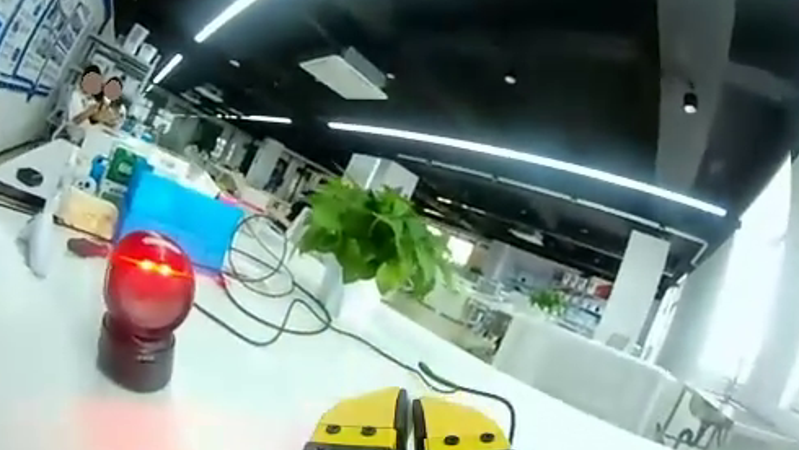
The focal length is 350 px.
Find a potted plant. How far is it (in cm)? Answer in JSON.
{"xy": [370, 232], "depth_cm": 69.0}
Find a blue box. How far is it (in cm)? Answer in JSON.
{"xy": [201, 224], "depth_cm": 52.2}
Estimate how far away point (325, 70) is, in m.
3.82
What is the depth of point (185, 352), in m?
0.30
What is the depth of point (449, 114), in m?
4.04
